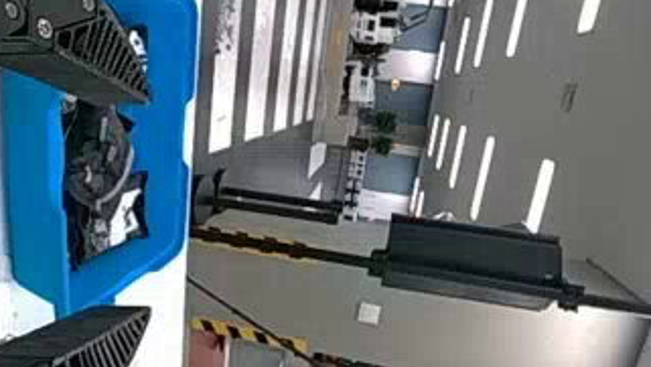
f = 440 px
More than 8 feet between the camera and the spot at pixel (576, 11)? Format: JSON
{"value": true}

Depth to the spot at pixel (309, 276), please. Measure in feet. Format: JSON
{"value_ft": 9.0}

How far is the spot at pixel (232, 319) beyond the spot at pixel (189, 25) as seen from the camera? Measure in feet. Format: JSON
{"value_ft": 7.7}

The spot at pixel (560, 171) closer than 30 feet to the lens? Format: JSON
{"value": true}

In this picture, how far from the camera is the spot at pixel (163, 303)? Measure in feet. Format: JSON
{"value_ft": 2.3}

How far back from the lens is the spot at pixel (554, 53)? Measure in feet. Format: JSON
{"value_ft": 15.8}

